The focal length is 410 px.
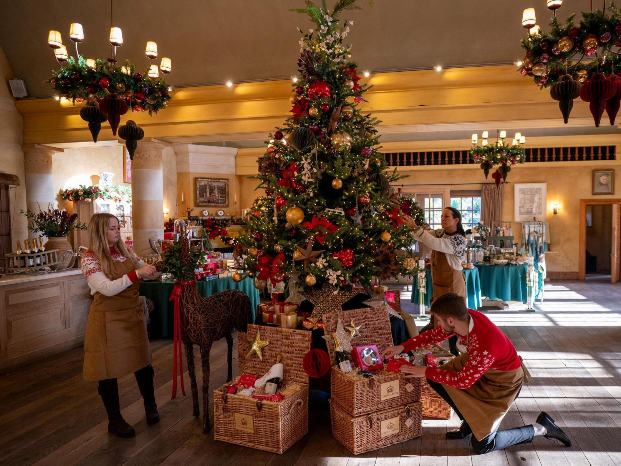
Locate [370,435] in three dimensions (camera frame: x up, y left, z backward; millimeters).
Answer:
(-1365, -409, -2754)

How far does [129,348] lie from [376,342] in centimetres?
183

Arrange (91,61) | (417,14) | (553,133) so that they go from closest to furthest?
(91,61) → (417,14) → (553,133)

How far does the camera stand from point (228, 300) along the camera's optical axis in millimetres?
3400

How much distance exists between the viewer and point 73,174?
459 inches

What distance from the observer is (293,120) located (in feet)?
11.5

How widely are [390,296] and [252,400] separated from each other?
168 centimetres

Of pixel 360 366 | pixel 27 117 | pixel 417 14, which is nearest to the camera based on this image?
pixel 360 366

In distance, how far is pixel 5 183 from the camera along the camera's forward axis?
816cm

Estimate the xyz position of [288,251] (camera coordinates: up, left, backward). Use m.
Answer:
(-0.15, 0.16, -3.28)

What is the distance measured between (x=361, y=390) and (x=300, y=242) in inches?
47.6

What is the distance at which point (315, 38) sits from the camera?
11.5 ft

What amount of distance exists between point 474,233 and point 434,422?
20.5 ft

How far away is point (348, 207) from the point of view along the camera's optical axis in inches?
130

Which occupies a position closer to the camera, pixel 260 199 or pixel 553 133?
pixel 260 199

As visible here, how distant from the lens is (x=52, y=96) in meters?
8.05

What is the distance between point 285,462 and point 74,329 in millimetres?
3984

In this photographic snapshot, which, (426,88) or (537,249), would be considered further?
(537,249)

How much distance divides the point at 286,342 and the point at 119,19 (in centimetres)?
589

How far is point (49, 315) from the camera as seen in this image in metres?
5.22

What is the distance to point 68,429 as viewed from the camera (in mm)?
3342

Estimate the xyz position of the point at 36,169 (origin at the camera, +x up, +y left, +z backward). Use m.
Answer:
(1.25, 5.33, -8.66)

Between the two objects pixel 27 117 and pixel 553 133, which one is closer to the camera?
pixel 27 117
